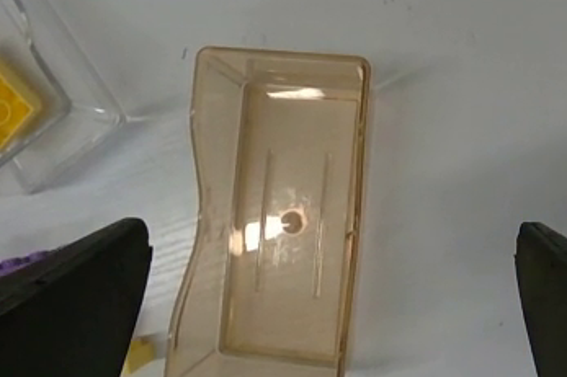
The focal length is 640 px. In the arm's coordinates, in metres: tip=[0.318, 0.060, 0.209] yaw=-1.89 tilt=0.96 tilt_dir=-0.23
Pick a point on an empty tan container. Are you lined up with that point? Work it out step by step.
Empty tan container: at (275, 273)
Where the gripper would land if lowered straight down: (396, 220)
Offset right in the image: about -0.066 m
Offset up in the image: about -0.028 m
Image right, in the arm's axes = (cos(yaw), sin(yaw)) = (cos(-1.89), sin(-1.89)) = (-0.314, -0.949)
Image up, in the arm's axes = (-sin(yaw), cos(yaw)) = (0.949, -0.314)
Move = offset right * image right + offset up * image up = -0.066 * (-0.314, -0.949) + (-0.028) * (0.949, -0.314) = (-0.006, 0.071) m
Goal = tip + move = (0.318, 0.060) + (-0.006, 0.071) = (0.312, 0.131) m
Length of the move = sqrt((-0.006)^2 + 0.071^2) = 0.071 m
Lined up (within 0.02 m)? 0.071 >= 0.02, so no
